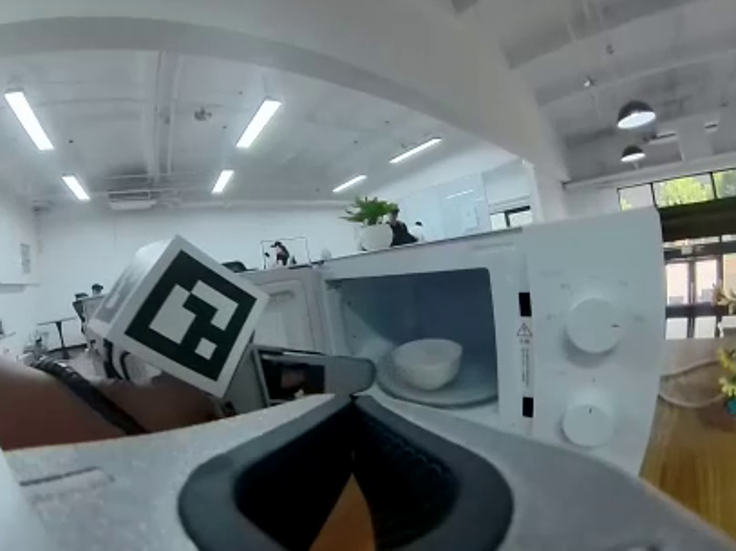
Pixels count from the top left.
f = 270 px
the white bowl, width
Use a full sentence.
From the image, the width of the white bowl is estimated at 0.093 metres.
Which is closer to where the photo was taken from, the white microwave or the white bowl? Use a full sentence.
Between the white microwave and the white bowl, the lens is nearest to the white microwave.
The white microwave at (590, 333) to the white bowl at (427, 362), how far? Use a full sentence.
The actual distance between the white microwave and the white bowl is close to 0.256 metres.
